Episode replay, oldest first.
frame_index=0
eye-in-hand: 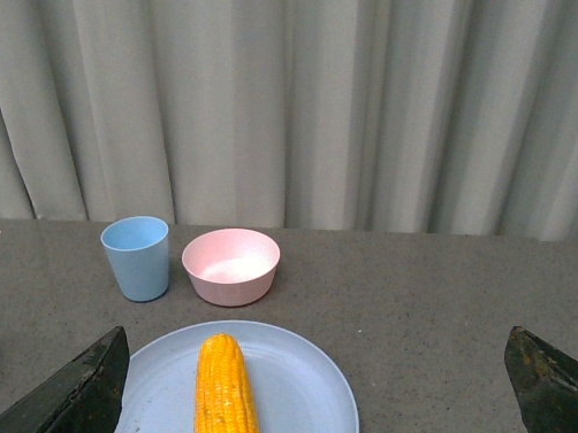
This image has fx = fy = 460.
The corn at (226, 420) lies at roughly 34.5 cm from the camera.
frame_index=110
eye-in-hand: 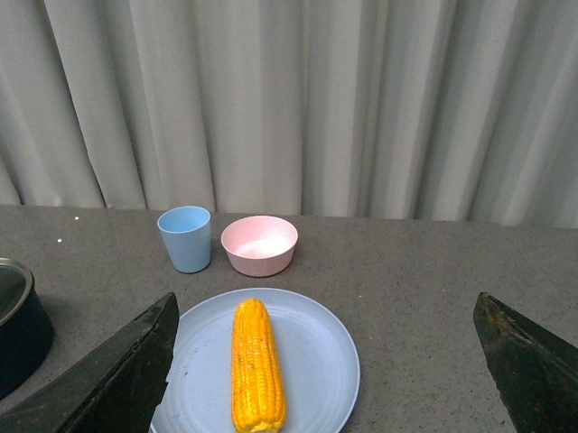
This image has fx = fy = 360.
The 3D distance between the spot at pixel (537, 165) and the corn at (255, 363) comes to 58.7 cm.
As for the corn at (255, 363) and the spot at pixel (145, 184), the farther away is the spot at pixel (145, 184).
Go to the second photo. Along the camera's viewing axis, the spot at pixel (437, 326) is 46.1 cm out.
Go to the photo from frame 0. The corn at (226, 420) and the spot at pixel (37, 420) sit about 30.5 cm from each other.
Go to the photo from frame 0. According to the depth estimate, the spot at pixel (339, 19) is 57.3 cm from the camera.
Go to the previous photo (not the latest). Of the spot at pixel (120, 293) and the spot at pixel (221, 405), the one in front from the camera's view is the spot at pixel (221, 405).
